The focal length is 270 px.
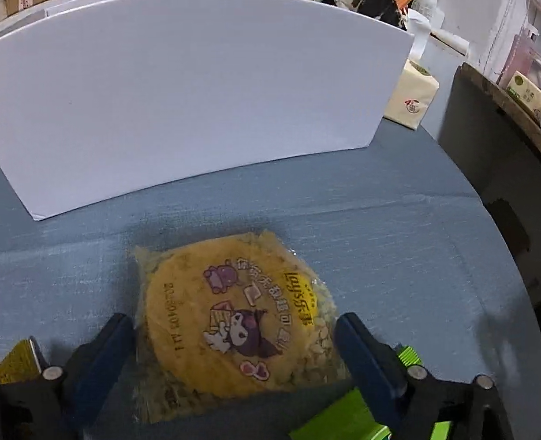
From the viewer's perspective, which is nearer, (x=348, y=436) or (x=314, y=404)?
(x=348, y=436)

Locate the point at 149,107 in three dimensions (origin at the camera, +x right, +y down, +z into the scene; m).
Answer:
(-0.059, -0.057, 0.118)

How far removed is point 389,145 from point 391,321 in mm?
185

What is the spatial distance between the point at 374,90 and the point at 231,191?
0.441ft

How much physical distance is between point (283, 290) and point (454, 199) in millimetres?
222

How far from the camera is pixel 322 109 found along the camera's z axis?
0.576 feet

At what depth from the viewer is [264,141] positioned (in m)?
0.177

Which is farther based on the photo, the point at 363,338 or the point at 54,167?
the point at 54,167

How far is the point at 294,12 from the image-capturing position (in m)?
0.108

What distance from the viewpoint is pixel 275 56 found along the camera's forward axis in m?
0.127

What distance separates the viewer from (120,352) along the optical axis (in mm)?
84

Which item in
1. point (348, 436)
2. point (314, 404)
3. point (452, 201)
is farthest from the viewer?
point (452, 201)

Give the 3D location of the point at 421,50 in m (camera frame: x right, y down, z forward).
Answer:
(0.193, -0.209, 0.248)

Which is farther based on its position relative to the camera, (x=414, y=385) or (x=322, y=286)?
(x=322, y=286)

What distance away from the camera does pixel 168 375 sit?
0.088 meters

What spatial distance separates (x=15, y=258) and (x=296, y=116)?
20.3 cm

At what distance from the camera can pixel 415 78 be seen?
244 mm

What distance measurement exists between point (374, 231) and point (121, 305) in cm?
16.1

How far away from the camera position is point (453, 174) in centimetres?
26.3

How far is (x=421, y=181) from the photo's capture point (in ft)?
0.759

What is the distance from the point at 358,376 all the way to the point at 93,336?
4.66 inches

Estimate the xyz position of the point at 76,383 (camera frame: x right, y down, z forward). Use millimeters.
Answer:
(-55, 47, 53)

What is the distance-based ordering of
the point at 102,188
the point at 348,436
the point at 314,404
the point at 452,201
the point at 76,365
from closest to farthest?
the point at 76,365
the point at 348,436
the point at 314,404
the point at 102,188
the point at 452,201
